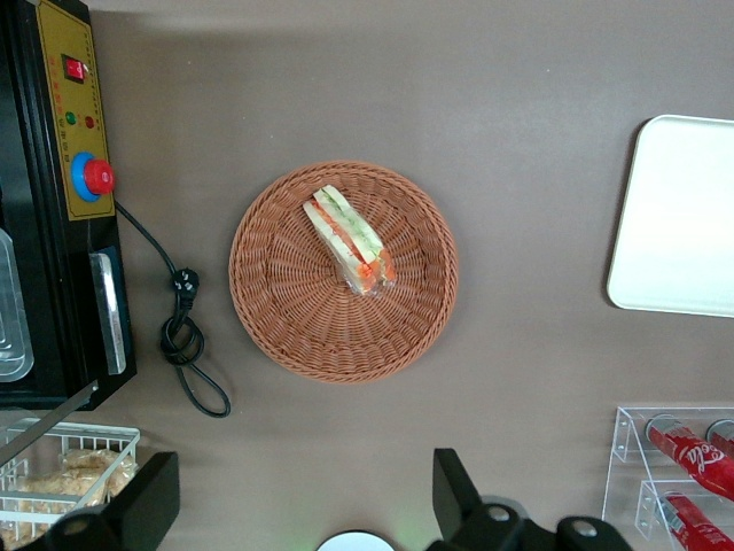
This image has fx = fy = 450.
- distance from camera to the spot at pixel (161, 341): 0.639 metres
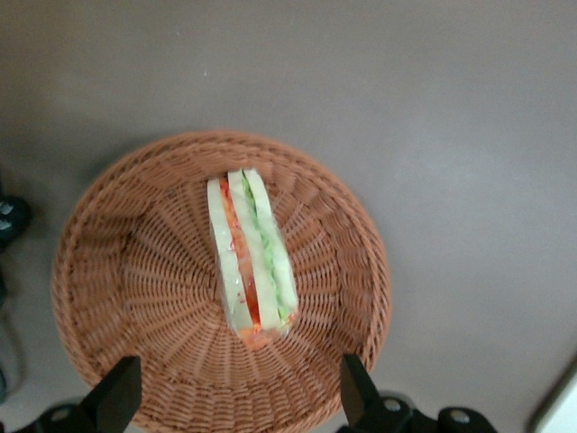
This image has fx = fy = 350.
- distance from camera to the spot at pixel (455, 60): 0.329 metres
